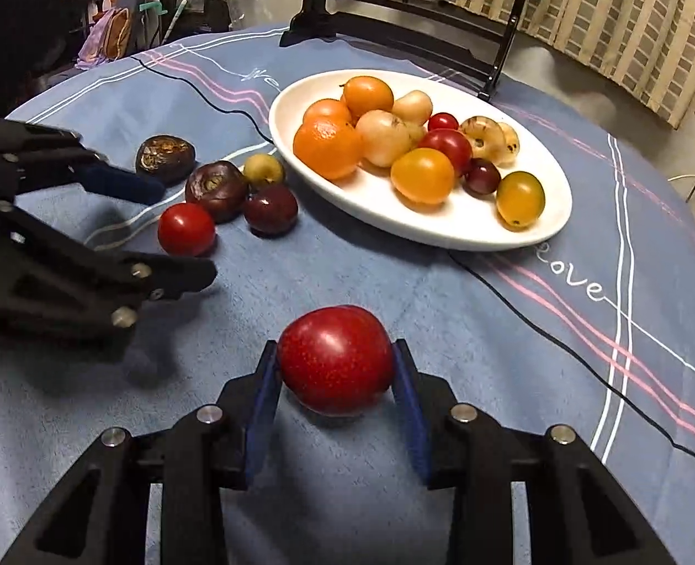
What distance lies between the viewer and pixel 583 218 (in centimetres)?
25.8

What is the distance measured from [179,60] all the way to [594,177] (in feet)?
1.845

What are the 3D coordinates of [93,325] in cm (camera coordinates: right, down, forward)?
(-7.7, 1.4, 8.2)

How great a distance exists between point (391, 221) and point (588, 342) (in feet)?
0.493

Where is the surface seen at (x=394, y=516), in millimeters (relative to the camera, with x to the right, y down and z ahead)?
(19, 95, 113)

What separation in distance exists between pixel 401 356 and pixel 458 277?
0.099 m

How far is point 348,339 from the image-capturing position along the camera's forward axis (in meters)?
0.102

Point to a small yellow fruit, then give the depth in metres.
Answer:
(263, 169), 0.207 metres

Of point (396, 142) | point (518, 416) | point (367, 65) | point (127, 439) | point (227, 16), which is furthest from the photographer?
point (227, 16)

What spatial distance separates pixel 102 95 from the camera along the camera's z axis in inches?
11.26

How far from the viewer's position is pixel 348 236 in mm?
204

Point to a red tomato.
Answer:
(187, 229)

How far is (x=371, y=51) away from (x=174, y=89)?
0.339 meters

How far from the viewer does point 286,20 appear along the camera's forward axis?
118.4 cm

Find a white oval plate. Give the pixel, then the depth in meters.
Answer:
(553, 211), 0.221 meters

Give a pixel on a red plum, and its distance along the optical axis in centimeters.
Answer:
(337, 367), 9.9 centimeters

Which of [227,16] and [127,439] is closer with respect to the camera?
[127,439]

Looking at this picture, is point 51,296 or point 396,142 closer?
point 51,296

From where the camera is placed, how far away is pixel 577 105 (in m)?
0.783

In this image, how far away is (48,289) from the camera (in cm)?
7.0

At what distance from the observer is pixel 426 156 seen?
0.204m

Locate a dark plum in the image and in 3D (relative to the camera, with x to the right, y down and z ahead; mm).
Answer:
(271,210), at (-43, -41, 186)
